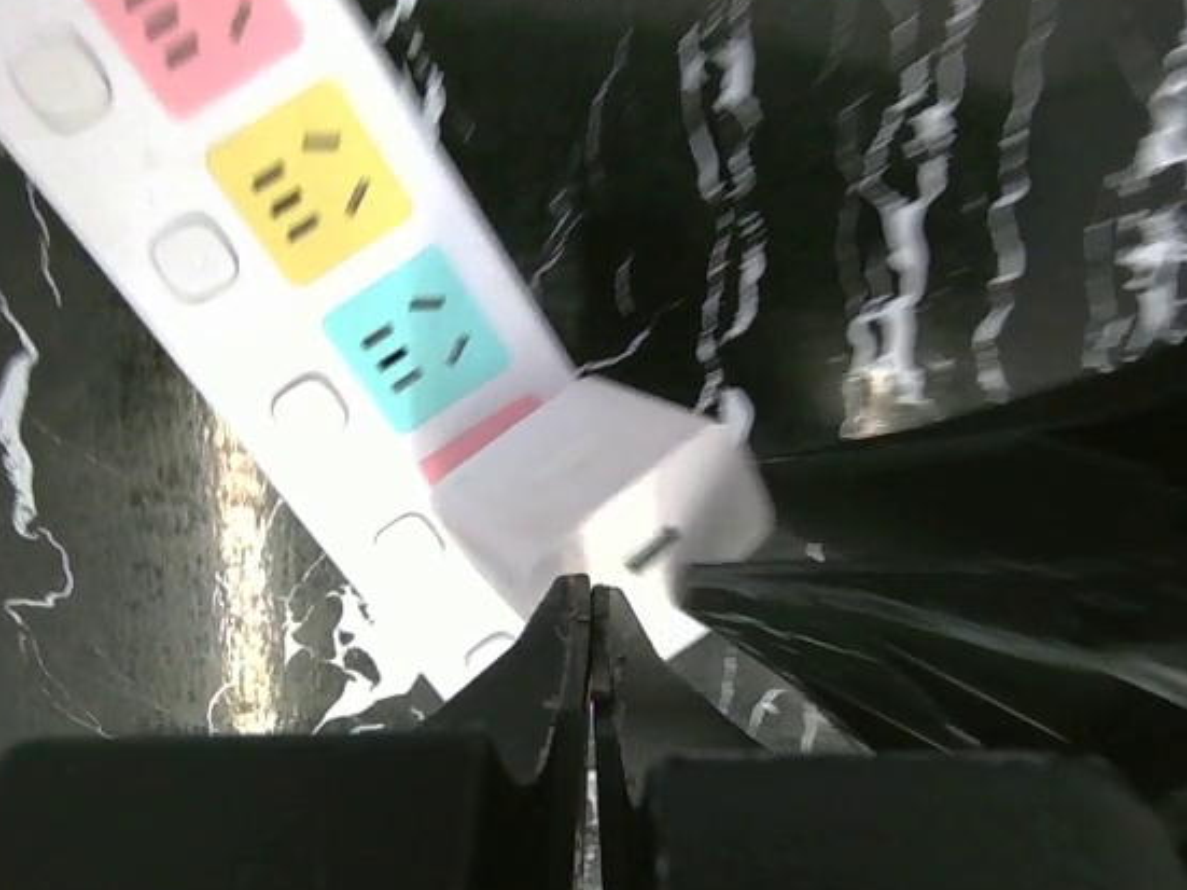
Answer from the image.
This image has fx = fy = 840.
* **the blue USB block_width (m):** 0.033
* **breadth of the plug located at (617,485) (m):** 0.056
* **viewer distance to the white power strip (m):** 0.181
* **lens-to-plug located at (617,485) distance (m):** 0.164
